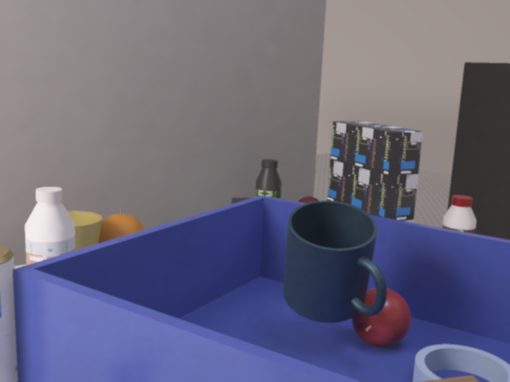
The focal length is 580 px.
1. Give the depth of the mug at (327, 270) relative to the camera.
(1) 10 inches
(2) 5 inches
(3) 22 inches
(4) 47 inches
(3) 22 inches
2. How far off is the box at (375, 168) from whoever took this picture?
(1) 20 inches
(2) 66 inches
(3) 36 inches
(4) 11 inches
(3) 36 inches
3. How far from pixel (380, 363) is the box at (375, 168)?
(1) 23 inches
(2) 16 inches
(3) 10 inches
(4) 35 inches
(2) 16 inches
4. Which is closer to the camera if you compare pixel (205, 243) and pixel (68, 89)?
(1) pixel (68, 89)
(2) pixel (205, 243)
(2) pixel (205, 243)
5. Which has the larger distance to the camera, pixel (135, 120) or pixel (37, 258)?
(1) pixel (135, 120)
(2) pixel (37, 258)
(1) pixel (135, 120)
6. Estimate the distance from the camera to pixel (380, 363).
(1) 106 inches
(2) 50 inches
(3) 24 inches
(3) 24 inches
7. quick q: pixel (65, 232) under 39 inches from the cam?
(1) Yes
(2) No
(1) Yes
8. What's the distance from my viewpoint to pixel (264, 265)?
(1) 20 inches
(2) 33 inches
(2) 33 inches
